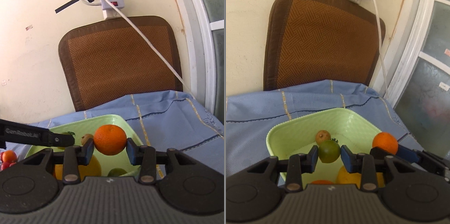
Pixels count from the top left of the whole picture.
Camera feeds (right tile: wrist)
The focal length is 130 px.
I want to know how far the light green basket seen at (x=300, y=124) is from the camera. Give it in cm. 19 centimetres.
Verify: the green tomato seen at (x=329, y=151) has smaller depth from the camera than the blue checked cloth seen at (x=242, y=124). Yes.
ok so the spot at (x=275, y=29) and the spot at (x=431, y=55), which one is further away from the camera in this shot The spot at (x=431, y=55).
